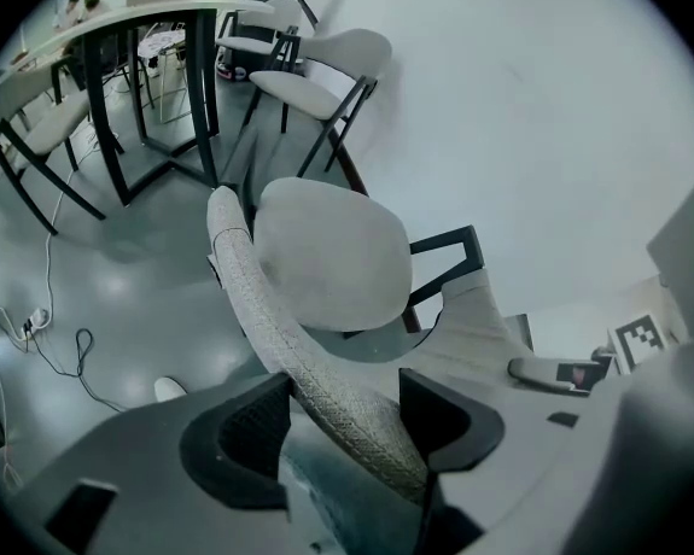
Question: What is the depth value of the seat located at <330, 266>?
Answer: The seat located at <330, 266> sits about 15.3 in away.

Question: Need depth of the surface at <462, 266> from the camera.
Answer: It's 15.4 in away.

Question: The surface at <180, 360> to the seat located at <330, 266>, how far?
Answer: About 26.1 in.

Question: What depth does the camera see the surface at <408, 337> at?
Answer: 38.9 in from the camera.

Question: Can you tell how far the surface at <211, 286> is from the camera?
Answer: I'd say 24.5 in.

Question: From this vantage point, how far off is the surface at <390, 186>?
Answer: Estimated at 35.5 in.

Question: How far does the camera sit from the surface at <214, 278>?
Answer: 25.0 in, roughly.

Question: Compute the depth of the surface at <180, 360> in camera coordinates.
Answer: Close to 19.2 in.

